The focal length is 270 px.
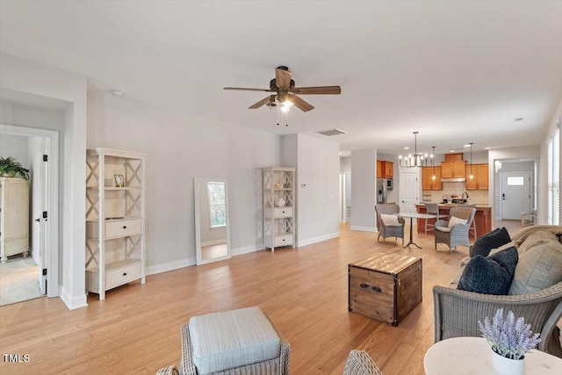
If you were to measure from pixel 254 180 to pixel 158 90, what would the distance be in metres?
2.82

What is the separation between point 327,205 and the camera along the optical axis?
7.51m

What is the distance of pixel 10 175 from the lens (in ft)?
16.5

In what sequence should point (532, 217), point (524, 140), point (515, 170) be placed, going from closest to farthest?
point (524, 140)
point (532, 217)
point (515, 170)

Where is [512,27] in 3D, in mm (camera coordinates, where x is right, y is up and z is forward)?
(1875, 1295, 2219)

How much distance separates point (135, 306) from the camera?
319 cm

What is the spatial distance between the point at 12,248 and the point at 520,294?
728 cm

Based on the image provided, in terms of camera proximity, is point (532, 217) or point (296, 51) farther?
point (532, 217)

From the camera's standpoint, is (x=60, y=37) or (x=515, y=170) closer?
(x=60, y=37)

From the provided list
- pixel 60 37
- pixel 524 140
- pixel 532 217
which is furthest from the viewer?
pixel 532 217

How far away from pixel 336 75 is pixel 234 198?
3313 millimetres

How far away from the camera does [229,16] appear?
210 centimetres

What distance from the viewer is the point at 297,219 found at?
6.53m

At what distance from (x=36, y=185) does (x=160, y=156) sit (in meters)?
2.42

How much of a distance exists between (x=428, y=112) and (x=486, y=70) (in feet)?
5.41

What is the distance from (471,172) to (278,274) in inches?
334

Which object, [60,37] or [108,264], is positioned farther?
[108,264]

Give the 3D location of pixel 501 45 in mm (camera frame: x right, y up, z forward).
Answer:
(2010, 1295, 2492)

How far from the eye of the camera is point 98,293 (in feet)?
11.4

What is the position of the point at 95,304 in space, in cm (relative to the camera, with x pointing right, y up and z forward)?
(-220, -138, 325)

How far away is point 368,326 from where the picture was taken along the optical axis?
273 cm

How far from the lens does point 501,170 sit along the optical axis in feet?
38.9

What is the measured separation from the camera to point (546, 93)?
146 inches
